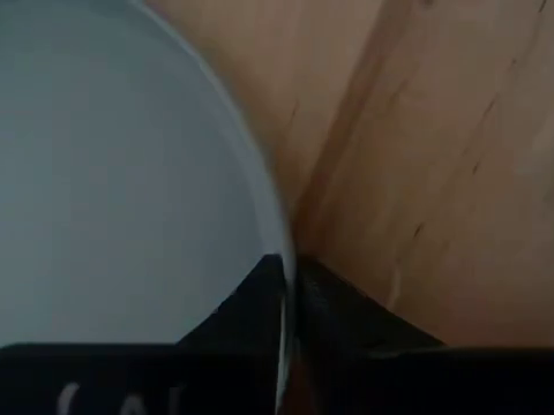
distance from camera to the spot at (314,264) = 10 cm
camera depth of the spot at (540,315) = 10 cm
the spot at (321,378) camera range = 8 cm
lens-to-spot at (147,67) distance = 11 cm
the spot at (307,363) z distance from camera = 9 cm
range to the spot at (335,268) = 10 cm
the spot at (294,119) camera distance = 10 cm
